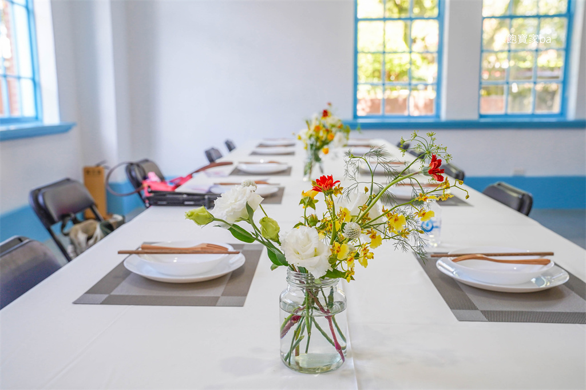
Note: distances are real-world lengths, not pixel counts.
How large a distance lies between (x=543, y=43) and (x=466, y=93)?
1.01 m

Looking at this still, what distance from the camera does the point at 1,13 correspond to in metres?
3.87

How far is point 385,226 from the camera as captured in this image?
0.81m

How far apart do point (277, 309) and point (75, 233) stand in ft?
5.17

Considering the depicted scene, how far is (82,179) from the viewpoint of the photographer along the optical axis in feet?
16.5

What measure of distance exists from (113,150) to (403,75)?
3.32 m

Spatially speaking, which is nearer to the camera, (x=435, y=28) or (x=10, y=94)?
(x=10, y=94)

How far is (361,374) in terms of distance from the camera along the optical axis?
2.71 ft

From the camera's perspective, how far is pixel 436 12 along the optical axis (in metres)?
5.46

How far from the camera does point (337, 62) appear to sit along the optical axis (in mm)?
5484

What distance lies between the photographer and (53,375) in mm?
828

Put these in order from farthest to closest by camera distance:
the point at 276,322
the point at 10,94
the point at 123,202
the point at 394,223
the point at 123,202, the point at 10,94, the point at 276,322, the point at 394,223

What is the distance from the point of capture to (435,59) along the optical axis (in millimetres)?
5582

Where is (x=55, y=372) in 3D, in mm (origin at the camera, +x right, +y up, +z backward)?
(-405, -304, -838)

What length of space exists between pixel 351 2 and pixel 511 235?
4.28 meters

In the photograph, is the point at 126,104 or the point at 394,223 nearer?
the point at 394,223

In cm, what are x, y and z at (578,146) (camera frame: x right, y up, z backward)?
(314, 54, -539)

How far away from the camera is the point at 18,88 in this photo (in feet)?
13.8

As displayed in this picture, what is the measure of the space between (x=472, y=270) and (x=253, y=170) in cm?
186

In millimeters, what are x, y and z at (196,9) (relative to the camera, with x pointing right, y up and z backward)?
(-1069, 2059, -5438)

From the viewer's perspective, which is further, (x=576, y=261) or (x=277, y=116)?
(x=277, y=116)

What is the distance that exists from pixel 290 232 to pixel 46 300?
0.72 metres

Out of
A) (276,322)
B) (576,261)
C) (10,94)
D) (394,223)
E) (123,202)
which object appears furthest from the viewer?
(123,202)
